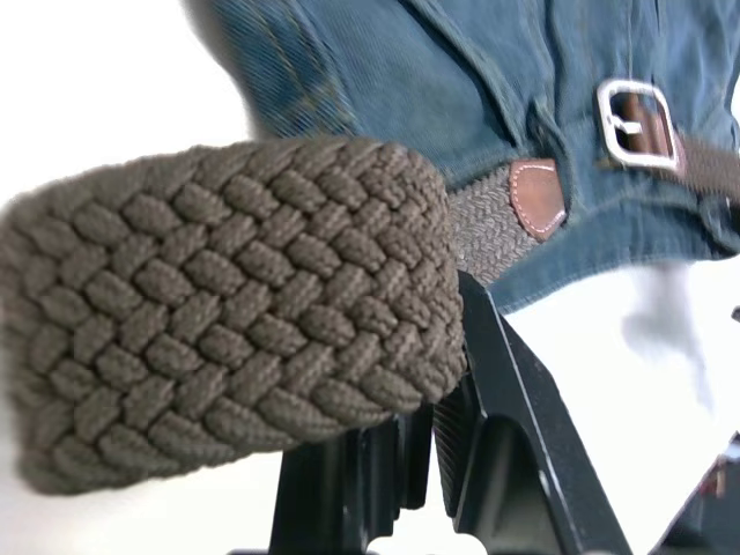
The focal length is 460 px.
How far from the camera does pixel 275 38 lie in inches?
4.32

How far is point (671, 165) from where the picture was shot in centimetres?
20.7

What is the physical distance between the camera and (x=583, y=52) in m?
0.186

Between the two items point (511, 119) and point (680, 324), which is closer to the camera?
point (511, 119)

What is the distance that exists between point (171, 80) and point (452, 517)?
0.107 meters

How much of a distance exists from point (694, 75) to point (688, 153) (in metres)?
0.059

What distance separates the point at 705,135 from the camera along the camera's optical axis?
250 millimetres

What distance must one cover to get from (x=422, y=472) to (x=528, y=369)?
2.3 centimetres

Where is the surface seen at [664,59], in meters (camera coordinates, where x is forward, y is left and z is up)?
(0.225, -0.148, 0.107)

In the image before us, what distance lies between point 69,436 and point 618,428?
0.759ft

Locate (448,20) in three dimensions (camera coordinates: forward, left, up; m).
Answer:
(0.140, -0.024, 0.078)

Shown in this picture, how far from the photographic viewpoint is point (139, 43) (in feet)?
0.332

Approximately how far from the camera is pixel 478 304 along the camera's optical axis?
74mm

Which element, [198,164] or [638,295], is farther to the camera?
[638,295]

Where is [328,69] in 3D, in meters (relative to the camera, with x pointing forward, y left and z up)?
(0.118, 0.011, 0.053)

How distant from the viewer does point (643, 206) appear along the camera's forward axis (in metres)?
0.212

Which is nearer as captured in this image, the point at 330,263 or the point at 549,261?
the point at 330,263

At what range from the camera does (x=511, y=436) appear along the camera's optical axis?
0.058 meters

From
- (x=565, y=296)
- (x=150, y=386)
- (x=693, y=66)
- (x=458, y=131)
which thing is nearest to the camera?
(x=150, y=386)

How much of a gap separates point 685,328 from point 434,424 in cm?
24.8

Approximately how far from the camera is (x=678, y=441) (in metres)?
0.249

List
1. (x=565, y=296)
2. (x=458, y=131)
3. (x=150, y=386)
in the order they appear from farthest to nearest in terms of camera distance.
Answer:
(x=565, y=296) → (x=458, y=131) → (x=150, y=386)
